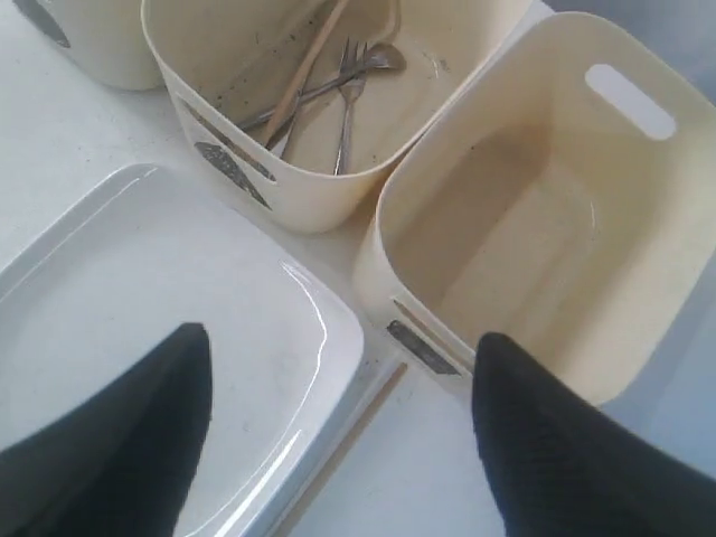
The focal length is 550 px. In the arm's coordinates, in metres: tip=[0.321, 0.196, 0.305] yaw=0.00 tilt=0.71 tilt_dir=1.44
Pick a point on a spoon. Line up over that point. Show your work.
Spoon: at (384, 56)
Spot straight below the gripper: (298, 431)
Gap right in the picture ~ 0.060 m
Gap up in the picture ~ 0.327 m
Picture right, in the arm's axes = (cos(yaw), sin(yaw)) = (cos(0.00), sin(0.00)) = (1.000, 0.000)
Picture up, in the arm's axes = (-sin(yaw), cos(yaw)) = (0.000, 1.000)
Move = gap right * picture right + gap up * picture up = 0.060 * (1.000, 0.000) + 0.327 * (0.000, 1.000) = (0.060, 0.327) m
Target = tip + move = (0.321, 0.196) + (0.060, 0.327) = (0.381, 0.523) m
Distance to move = sqrt(0.060**2 + 0.327**2) = 0.332 m
Lined up already (within 0.02 m)? 0.332 >= 0.02, so no
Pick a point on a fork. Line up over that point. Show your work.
Fork: at (351, 90)
Spot straight below the gripper: (298, 431)
Gap right in the picture ~ 0.031 m
Gap up in the picture ~ 0.289 m
Picture right, in the arm's axes = (cos(yaw), sin(yaw)) = (cos(0.00), sin(0.00)) = (1.000, 0.000)
Picture up, in the arm's axes = (-sin(yaw), cos(yaw)) = (0.000, 1.000)
Move = gap right * picture right + gap up * picture up = 0.031 * (1.000, 0.000) + 0.289 * (0.000, 1.000) = (0.031, 0.289) m
Target = tip + move = (0.321, 0.196) + (0.031, 0.289) = (0.352, 0.485) m
Distance to move = sqrt(0.031**2 + 0.289**2) = 0.291 m
Lined up already (within 0.02 m)? 0.291 >= 0.02, so no
